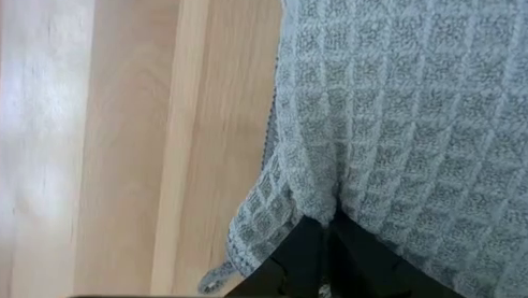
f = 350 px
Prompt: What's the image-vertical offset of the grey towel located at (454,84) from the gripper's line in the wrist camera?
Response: 47 mm up in the wrist view.

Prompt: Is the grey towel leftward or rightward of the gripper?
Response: It's right for the grey towel.

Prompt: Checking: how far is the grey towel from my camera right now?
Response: 85 mm.

